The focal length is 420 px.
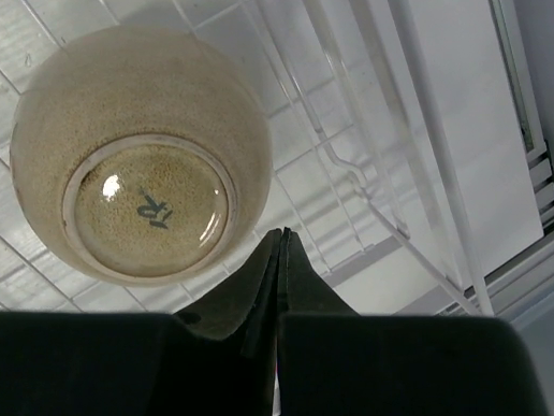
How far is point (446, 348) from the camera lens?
0.033m

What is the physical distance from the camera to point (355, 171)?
0.981ft

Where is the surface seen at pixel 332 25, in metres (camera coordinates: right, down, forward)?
(0.033, -0.110, 0.248)

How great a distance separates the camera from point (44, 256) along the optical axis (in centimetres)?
26.7

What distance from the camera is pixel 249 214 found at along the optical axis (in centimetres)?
17.3

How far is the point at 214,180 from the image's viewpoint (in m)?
0.153

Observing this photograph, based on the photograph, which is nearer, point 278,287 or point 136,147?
point 278,287

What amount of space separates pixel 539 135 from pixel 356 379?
40.3 cm

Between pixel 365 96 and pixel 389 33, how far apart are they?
4.1 cm

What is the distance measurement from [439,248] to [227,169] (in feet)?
0.860

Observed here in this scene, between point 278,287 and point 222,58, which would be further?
point 222,58

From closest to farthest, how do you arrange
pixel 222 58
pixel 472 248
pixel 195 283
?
pixel 222 58 < pixel 195 283 < pixel 472 248

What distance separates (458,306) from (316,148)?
23.3 cm

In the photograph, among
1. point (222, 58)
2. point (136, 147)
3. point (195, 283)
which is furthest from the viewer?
point (195, 283)

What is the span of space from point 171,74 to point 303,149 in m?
0.142

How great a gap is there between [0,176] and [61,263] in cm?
6.5

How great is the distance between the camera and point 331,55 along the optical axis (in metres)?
0.256

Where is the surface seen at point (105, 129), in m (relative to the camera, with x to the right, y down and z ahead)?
(-0.056, -0.026, 0.141)

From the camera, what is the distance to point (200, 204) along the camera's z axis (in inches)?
6.14

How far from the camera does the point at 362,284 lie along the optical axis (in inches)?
13.89

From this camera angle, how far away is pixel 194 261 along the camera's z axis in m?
0.166

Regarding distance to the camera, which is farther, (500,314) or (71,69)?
(500,314)

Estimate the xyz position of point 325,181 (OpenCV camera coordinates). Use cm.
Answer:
(3.5, -1.9, 29.7)
